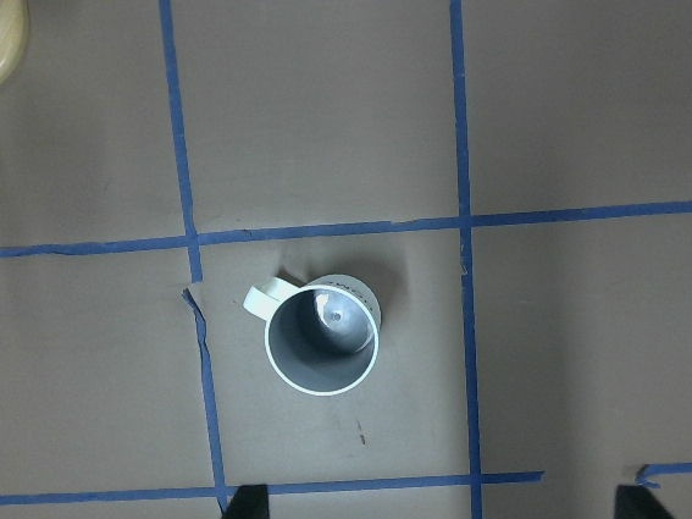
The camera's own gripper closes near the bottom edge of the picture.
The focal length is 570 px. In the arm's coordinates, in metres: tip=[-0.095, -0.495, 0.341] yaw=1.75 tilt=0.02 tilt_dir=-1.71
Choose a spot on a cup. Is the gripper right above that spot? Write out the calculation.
Cup: pixel (321, 338)
Going straight down, the gripper lands at: (418, 317)
Gap right in the image ≈ -0.088 m
Gap up in the image ≈ -0.018 m
Image right, in the arm's axes = (cos(yaw), sin(yaw)) = (cos(1.75), sin(1.75)) = (-0.178, 0.984)
Image up, in the arm's axes = (-sin(yaw), cos(yaw)) = (-0.984, -0.178)
Move = gap right · image right + gap up · image up = -0.088 · (-0.178, 0.984) + (-0.018) · (-0.984, -0.178) = (0.033, -0.083) m
Goal = tip + move = (-0.095, -0.495) + (0.033, -0.083) = (-0.062, -0.578) m
Distance to move = √(0.033² + (-0.083)²) = 0.089 m
Lined up (within 0.02 m)? 0.089 ≥ 0.02, so no
